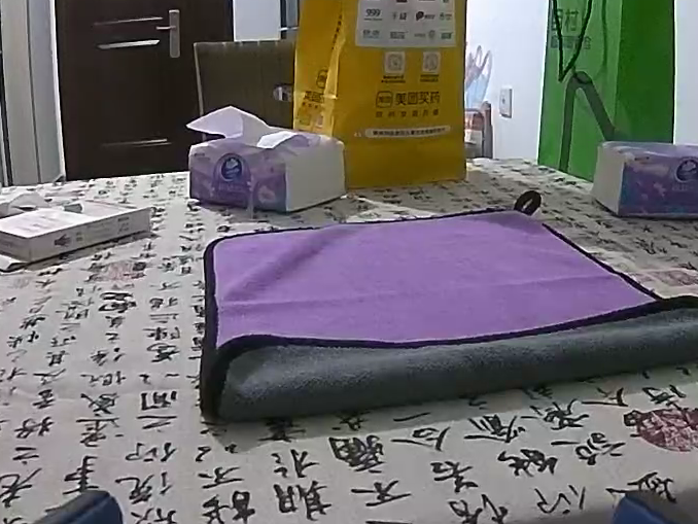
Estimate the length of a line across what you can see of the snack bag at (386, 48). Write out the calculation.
Real span ≈ 18.8 cm
Endpoints: (297, 47), (464, 50)
Span in pixels = sqrt((464 - 297)^2 + (50 - 47)^2) = 167 px
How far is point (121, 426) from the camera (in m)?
0.334
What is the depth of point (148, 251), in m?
0.604
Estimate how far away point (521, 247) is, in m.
0.589
